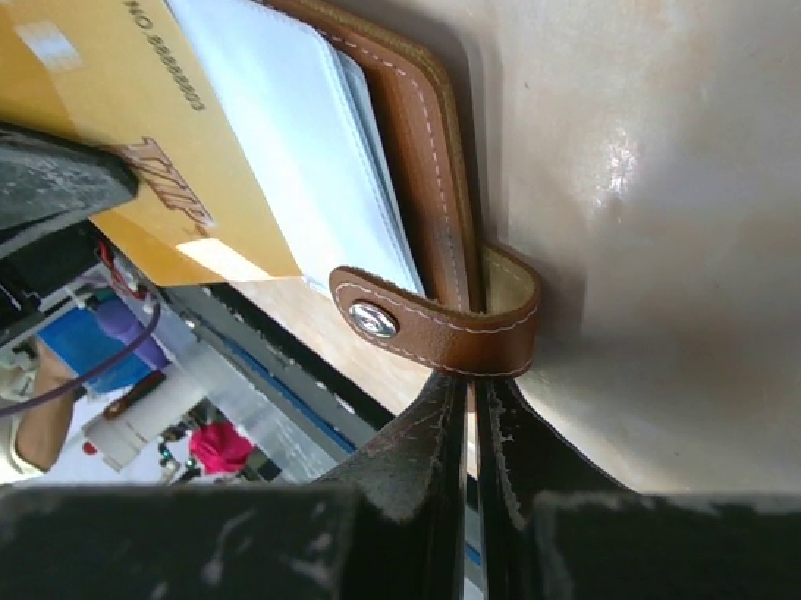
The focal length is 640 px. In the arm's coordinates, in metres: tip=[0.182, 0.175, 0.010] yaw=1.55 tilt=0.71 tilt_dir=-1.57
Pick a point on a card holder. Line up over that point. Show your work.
Card holder: pixel (434, 166)
Spot straight below the gripper: (484, 352)
Error right in the picture ~ -0.002 m
Error up in the picture ~ 0.062 m
Picture right, in the arm's axes = (cos(yaw), sin(yaw)) = (cos(1.55), sin(1.55)) = (0.021, 1.000)
Picture up, in the arm's axes = (-sin(yaw), cos(yaw)) = (-1.000, 0.021)
Move = error right * picture right + error up * picture up = -0.002 * (0.021, 1.000) + 0.062 * (-1.000, 0.021) = (-0.062, -0.001) m
Target = tip + move = (0.182, 0.175) + (-0.062, -0.001) = (0.120, 0.174) m
Length of the move = sqrt((-0.062)**2 + (-0.001)**2) = 0.062 m
Lined up before moving (within 0.02 m)? 0.062 >= 0.02, so no
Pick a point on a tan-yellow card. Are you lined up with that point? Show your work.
Tan-yellow card: pixel (119, 109)
Spot straight below the gripper: (484, 352)
Error right in the picture ~ -0.080 m
Error up in the picture ~ 0.045 m
Picture right, in the arm's axes = (cos(yaw), sin(yaw)) = (cos(1.55), sin(1.55)) = (0.021, 1.000)
Picture up, in the arm's axes = (-sin(yaw), cos(yaw)) = (-1.000, 0.021)
Move = error right * picture right + error up * picture up = -0.080 * (0.021, 1.000) + 0.045 * (-1.000, 0.021) = (-0.047, -0.079) m
Target = tip + move = (0.182, 0.175) + (-0.047, -0.079) = (0.135, 0.096) m
Length of the move = sqrt((-0.047)**2 + (-0.079)**2) = 0.092 m
Lined up (within 0.02 m)? 0.092 >= 0.02, so no
